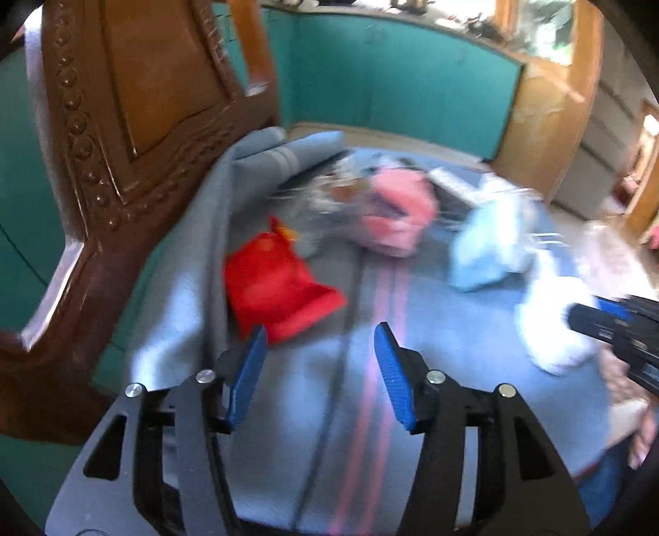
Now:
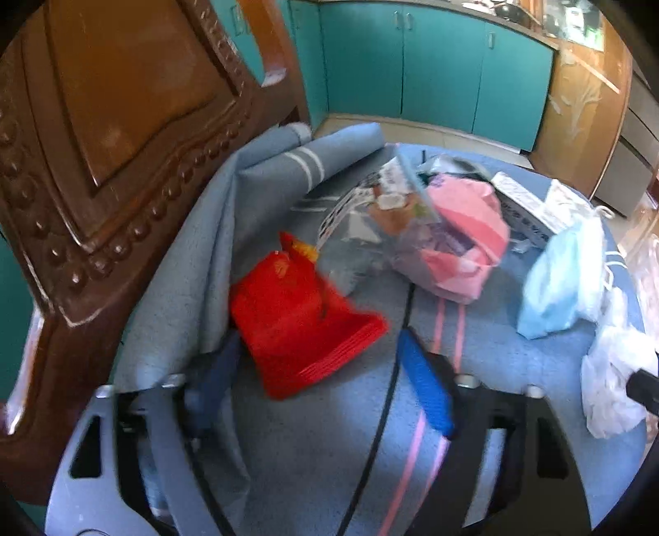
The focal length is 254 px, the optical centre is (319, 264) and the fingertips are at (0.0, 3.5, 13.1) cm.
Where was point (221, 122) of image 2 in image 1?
[219, 122]
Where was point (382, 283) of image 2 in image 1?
[338, 247]
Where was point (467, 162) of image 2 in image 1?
[412, 159]
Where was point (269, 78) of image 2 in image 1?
[253, 89]
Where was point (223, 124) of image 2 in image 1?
[220, 124]
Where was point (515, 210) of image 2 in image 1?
[449, 193]
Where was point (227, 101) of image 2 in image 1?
[223, 105]
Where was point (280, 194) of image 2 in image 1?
[261, 183]
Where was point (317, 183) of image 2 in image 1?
[288, 177]
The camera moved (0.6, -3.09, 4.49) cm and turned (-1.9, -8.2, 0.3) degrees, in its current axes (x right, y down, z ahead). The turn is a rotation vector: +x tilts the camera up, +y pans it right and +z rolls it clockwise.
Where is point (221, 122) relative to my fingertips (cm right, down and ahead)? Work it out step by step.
Same point in image 1: (219, 122)
Lens distortion: too large to triangulate
Depth ~ 14.2 cm
Right of the camera ~ -6.5 cm
Down from the camera ~ -9.5 cm
From the fingertips = (right, down, depth) - fingertips = (-6.5, -9.5, 14.2) - (0.0, 3.5, 13.1) = (-6.5, -13.0, 1.1) cm
Would the fingertips close on that exact spot? no
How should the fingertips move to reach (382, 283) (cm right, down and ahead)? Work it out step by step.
Same point in image 1: (338, 247)
Lens distortion: small
Corrected for the turn = (338, 247) rotated by (1.9, 8.2, -0.3) degrees = (375, 238)
Disparity in y = 238 - 283 = -45 px
Pixels from centre = 238 - 264 = -26 px
Depth = (focal length * move down - pixels from centre * move ahead) / disparity = (254 * (-3.09) - (-26) * 4.49) / (-45) = (-784.86 - (-116.74)) / (-45) = -668.12 / (-45) = 14.8 cm
Right of the camera = (x - centre x) * depth / focal length = (382 - 319) * 14.8 / 254 = 3.7 cm
Down from the camera = (y - centre y) * depth / focal length = (283 - 264) * 14.8 / 254 = 1.1 cm
From the fingertips = (right, down, depth) - fingertips = (3.7, 1.1, 14.8) - (0.0, 3.5, 13.1) = (3.7, -2.4, 1.7) cm
Would the fingertips close on that exact spot? no
